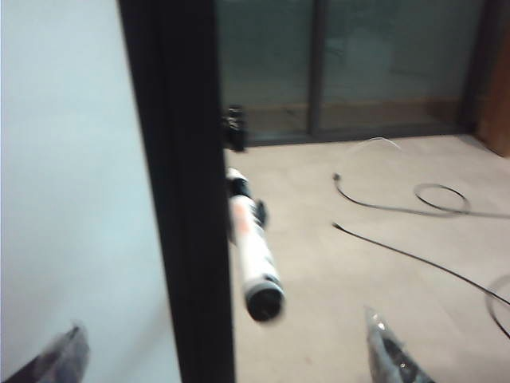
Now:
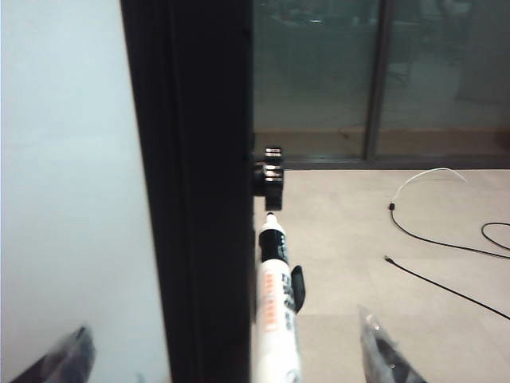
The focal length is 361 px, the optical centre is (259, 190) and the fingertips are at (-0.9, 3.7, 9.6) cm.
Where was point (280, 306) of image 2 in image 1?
[250, 223]
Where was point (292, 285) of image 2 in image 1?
[258, 212]
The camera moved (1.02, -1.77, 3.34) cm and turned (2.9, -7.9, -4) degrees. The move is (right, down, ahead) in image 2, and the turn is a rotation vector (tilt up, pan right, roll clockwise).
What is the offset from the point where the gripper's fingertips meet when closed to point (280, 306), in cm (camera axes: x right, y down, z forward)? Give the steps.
Same point in image 1: (250, 223)
Lens distortion: small
Without the rotation = (250, 223) rotated by (-2.9, 7.9, 4) degrees = (297, 243)
Parallax in y = 243 - 306 = -63 px
Pixels from centre = 243 - 190 = 53 px
Depth = (focal length * move down - pixels from centre * move ahead) / parallax = (361 * (-1.77) - 53 * 3.34) / (-63) = (-638.97 - 177.02) / (-63) = -815.99 / (-63) = 13.0 cm
Right of the camera = (x - centre x) * depth / focal length = (280 - 259) * 13.0 / 361 = 0.8 cm
Down from the camera = (y - centre y) * depth / focal length = (306 - 190) * 13.0 / 361 = 4.2 cm
Offset = (right, down, depth) - fingertips = (0.8, 4.2, 13.0) - (-0.9, 3.7, 9.6) = (1.7, 0.5, 3.4) cm
Is that point where the fingertips would close? no
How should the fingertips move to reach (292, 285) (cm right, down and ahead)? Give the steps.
Same point in image 1: (258, 212)
Lens distortion: small
Without the rotation = (258, 212) rotated by (-2.9, 7.9, 4) degrees = (306, 232)
Parallax in y = 232 - 285 = -53 px
Pixels from centre = 232 - 190 = 42 px
Depth = (focal length * move down - pixels from centre * move ahead) / parallax = (361 * (-1.77) - 42 * 3.34) / (-53) = (-638.97 - 140.28) / (-53) = -779.25 / (-53) = 14.7 cm
Right of the camera = (x - centre x) * depth / focal length = (292 - 259) * 14.7 / 361 = 1.3 cm
Down from the camera = (y - centre y) * depth / focal length = (285 - 190) * 14.7 / 361 = 3.9 cm
Offset = (right, down, depth) - fingertips = (1.3, 3.9, 14.7) - (-0.9, 3.7, 9.6) = (2.2, 0.2, 5.1) cm
Is that point where the fingertips would close? no
